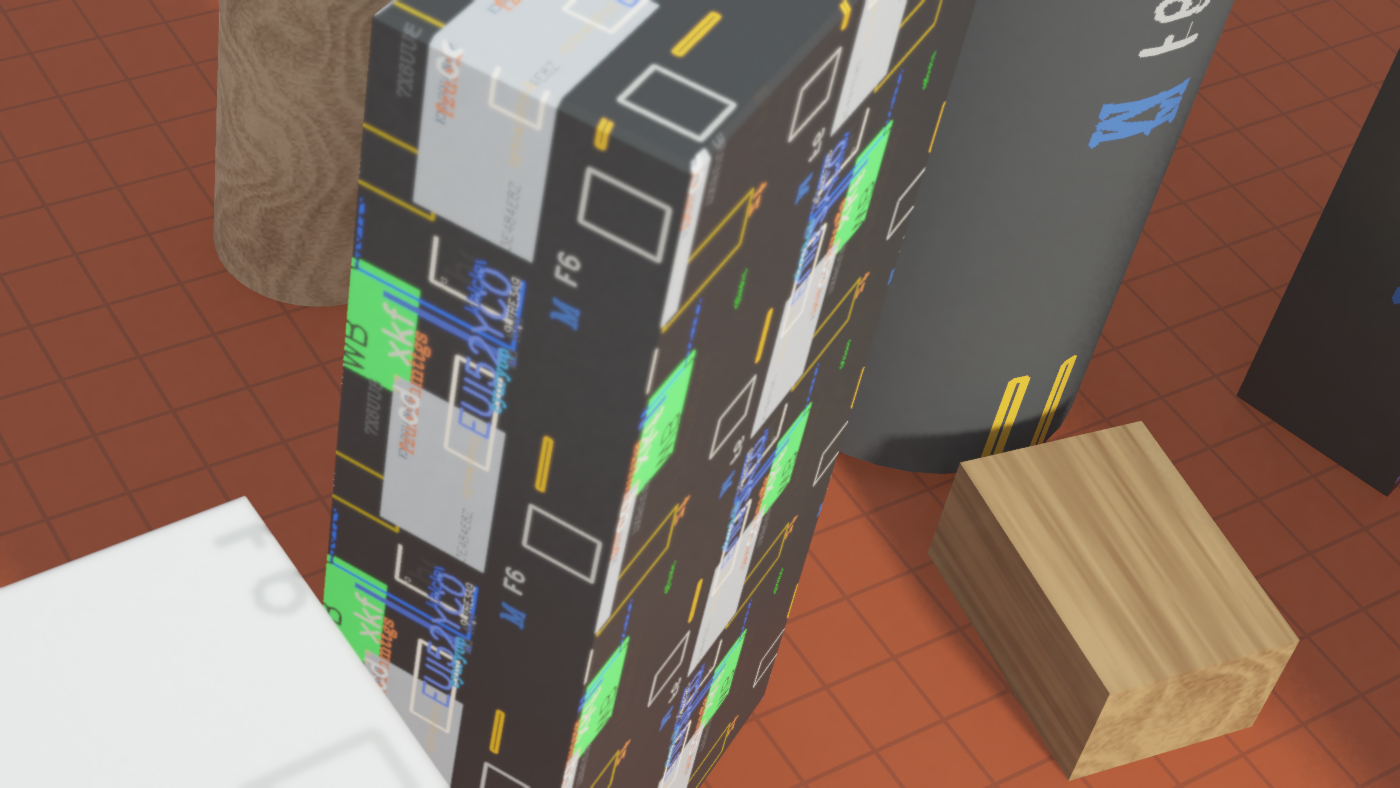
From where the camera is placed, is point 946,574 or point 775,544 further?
point 946,574

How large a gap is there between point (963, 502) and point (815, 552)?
0.030m

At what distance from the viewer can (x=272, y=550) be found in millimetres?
155

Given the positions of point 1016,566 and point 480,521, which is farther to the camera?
point 1016,566

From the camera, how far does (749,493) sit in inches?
12.82

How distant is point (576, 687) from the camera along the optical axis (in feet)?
0.957

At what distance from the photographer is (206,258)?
0.470 m

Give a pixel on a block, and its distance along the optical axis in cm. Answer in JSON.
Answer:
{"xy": [1108, 598], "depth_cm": 41.2}

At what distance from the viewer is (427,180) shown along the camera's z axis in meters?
0.251

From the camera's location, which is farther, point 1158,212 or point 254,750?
point 1158,212

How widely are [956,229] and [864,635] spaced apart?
0.251ft

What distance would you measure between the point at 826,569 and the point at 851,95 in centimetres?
17.9

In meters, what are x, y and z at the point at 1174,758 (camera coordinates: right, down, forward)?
(0.084, 0.065, 0.423)

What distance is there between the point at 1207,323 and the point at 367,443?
26.8 cm

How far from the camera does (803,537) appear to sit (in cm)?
37.8

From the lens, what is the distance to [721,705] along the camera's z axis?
383 millimetres

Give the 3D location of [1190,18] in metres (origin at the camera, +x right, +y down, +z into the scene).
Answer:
(0.079, -0.061, 0.385)

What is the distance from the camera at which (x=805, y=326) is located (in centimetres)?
30.8
